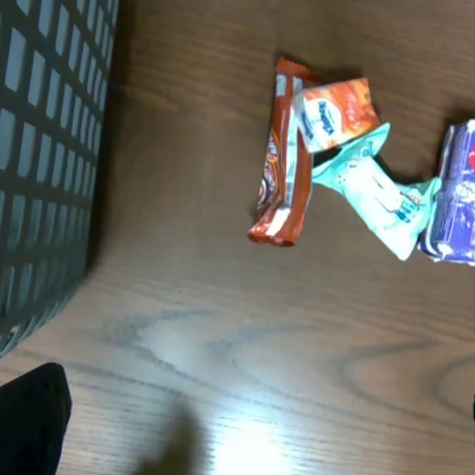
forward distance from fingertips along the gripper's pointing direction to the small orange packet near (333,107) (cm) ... 30.6
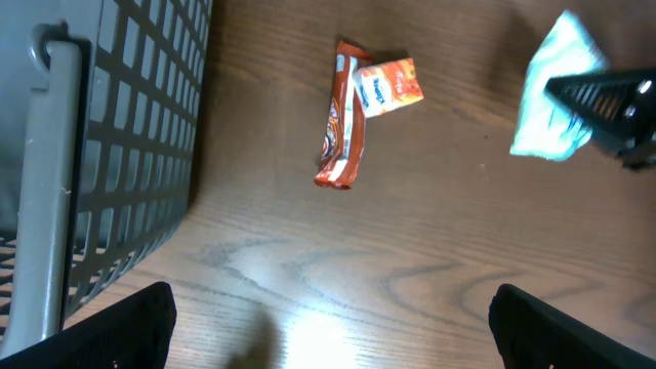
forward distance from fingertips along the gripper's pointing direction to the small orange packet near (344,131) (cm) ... 29.4
